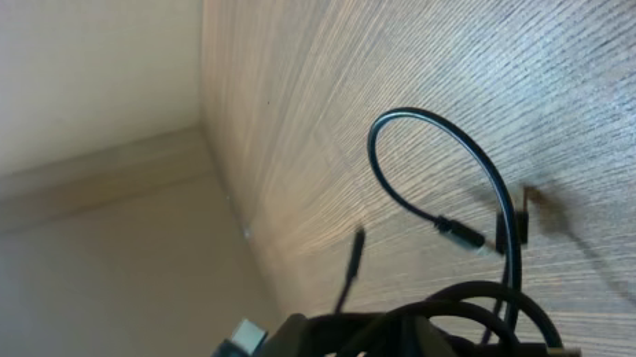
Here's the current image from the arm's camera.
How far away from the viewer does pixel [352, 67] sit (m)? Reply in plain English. Looking through the camera, pixel [352, 67] is about 0.314m away.
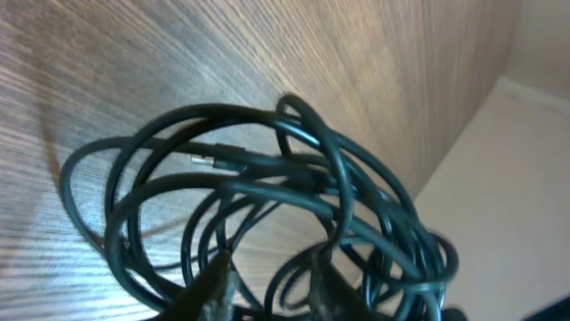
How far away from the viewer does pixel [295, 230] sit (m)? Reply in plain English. Looking through the camera, pixel [295, 230] is about 0.356m away.
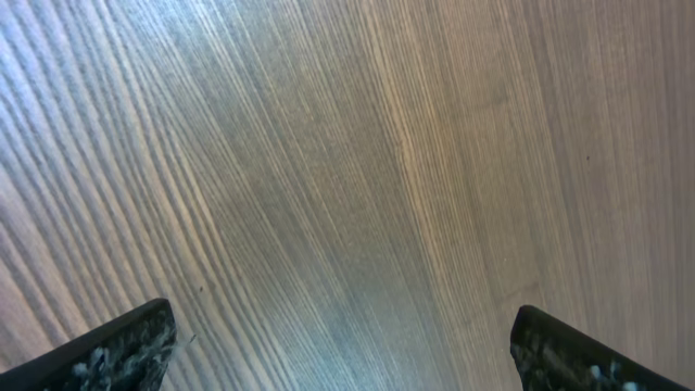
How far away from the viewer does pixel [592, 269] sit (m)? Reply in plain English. Looking through the camera, pixel [592, 269] is about 0.336m away.
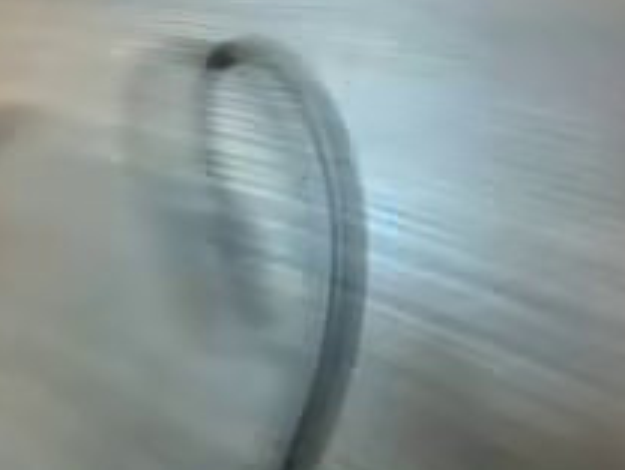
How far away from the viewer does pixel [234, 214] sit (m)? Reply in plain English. Looking through the camera, pixel [234, 214] is about 0.275m away.
